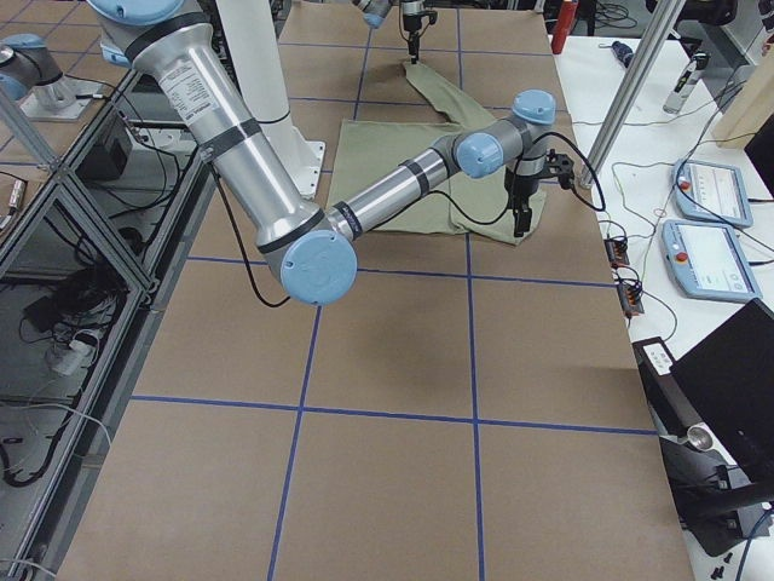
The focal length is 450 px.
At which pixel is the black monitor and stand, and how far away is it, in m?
(711, 407), 0.937 m
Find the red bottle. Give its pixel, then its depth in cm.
(564, 26), 200.9 cm
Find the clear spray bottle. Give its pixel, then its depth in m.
(682, 86), 1.774 m
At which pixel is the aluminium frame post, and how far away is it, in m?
(663, 21), 1.014 m
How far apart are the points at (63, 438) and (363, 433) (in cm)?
139.5
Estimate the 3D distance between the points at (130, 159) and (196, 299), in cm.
187.3
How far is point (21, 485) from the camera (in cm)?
160.5
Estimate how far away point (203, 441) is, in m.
0.983
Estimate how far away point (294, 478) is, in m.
0.939
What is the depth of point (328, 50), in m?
1.952
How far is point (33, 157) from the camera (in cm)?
150.3
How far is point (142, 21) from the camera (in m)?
0.512
